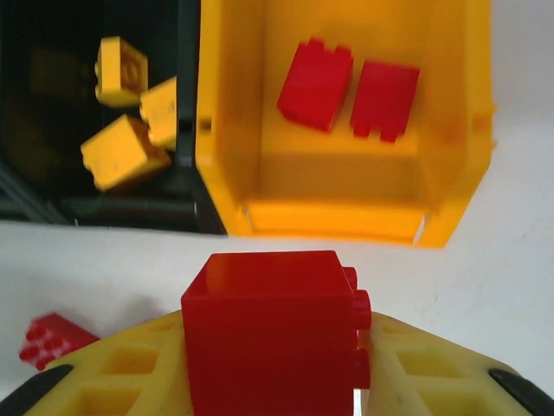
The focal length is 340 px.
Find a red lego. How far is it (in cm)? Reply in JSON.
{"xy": [320, 73], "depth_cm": 18.9}
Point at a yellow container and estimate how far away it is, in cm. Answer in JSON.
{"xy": [281, 178], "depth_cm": 22.3}
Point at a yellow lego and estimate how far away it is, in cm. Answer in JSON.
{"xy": [122, 67], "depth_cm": 21.4}
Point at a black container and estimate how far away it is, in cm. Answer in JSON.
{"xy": [53, 113], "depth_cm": 20.6}
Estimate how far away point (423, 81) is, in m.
0.196
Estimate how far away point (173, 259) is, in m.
0.245
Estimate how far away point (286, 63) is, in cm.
21.9
